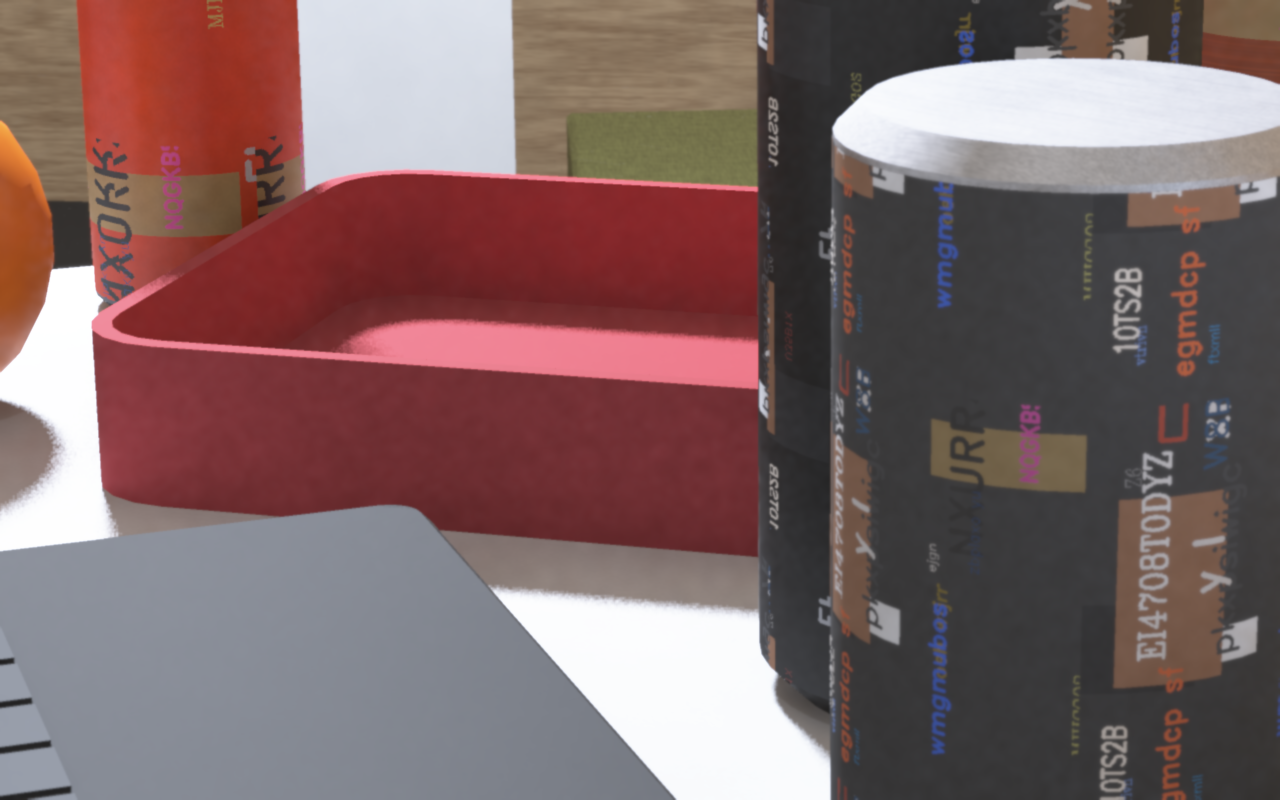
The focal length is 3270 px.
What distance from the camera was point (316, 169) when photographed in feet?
7.612

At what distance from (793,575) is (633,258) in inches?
10.05

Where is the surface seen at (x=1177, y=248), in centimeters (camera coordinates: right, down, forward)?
(6.7, -1.9, 40.6)

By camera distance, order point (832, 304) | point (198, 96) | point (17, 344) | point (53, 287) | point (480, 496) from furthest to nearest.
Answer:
point (53, 287), point (198, 96), point (17, 344), point (480, 496), point (832, 304)

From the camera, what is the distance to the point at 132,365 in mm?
654

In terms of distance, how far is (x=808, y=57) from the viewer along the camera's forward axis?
51.3 cm

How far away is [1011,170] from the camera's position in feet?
1.332

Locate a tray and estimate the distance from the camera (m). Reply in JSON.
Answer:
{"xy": [455, 419], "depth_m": 0.636}

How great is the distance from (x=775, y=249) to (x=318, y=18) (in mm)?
1792

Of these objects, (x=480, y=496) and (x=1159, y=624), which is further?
(x=480, y=496)

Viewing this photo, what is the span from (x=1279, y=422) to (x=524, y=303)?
1.287 feet

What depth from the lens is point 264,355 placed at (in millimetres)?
644

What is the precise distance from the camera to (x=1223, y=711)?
42.7 cm

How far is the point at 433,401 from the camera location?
636 mm

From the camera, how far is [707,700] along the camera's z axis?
557 millimetres

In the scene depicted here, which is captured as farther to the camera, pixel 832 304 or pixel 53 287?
pixel 53 287

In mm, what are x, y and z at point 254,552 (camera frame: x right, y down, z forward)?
(-70, 28, 597)

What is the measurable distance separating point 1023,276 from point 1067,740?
6.2 centimetres
